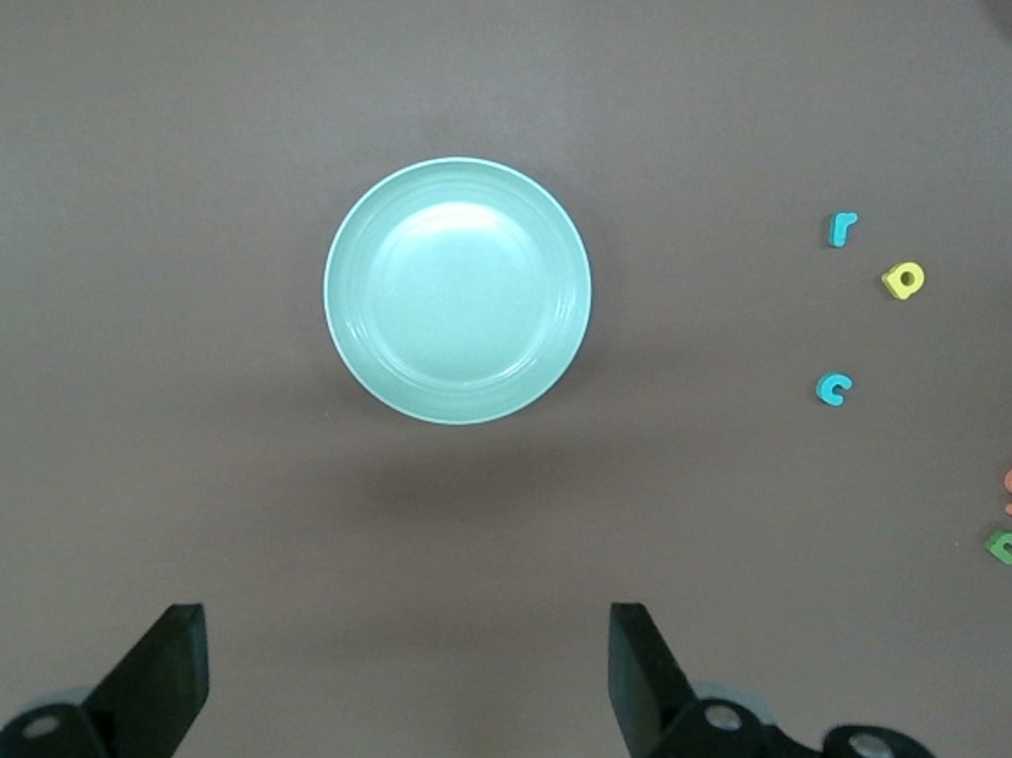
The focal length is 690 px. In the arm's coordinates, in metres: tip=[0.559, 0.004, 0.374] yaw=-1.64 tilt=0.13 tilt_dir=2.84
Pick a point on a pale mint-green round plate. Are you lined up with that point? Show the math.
Pale mint-green round plate: at (457, 289)
Spot straight below the gripper: (453, 339)
Gap right in the image: about 0.004 m
Gap up in the image: about 0.037 m
Image right, in the arm's axes = (cos(yaw), sin(yaw)) = (cos(-1.64), sin(-1.64)) = (-0.069, -0.998)
Image up, in the arm's axes = (-sin(yaw), cos(yaw)) = (0.998, -0.069)
Move = gap right * image right + gap up * image up = 0.004 * (-0.069, -0.998) + 0.037 * (0.998, -0.069) = (0.037, -0.007) m
Goal = tip + move = (0.559, 0.004) + (0.037, -0.007) = (0.596, -0.003) m
Length of the move = sqrt(0.037^2 + (-0.007)^2) = 0.038 m
Lined up (within 0.02 m)? 0.038 >= 0.02, so no
